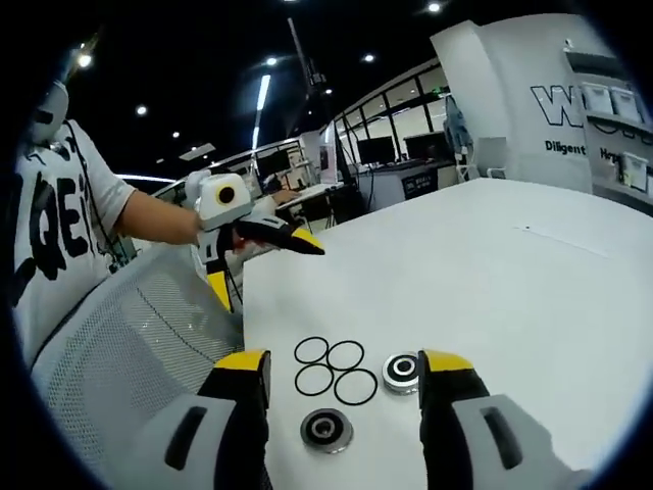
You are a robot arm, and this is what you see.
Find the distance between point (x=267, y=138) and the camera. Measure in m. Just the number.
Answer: 4.37
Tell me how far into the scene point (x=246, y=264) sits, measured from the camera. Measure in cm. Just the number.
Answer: 58
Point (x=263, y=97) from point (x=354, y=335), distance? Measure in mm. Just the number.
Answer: 3609
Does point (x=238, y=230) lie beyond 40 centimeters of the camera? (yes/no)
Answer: No
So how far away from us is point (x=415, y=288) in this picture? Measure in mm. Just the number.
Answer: 299
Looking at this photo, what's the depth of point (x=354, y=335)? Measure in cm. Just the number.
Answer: 25
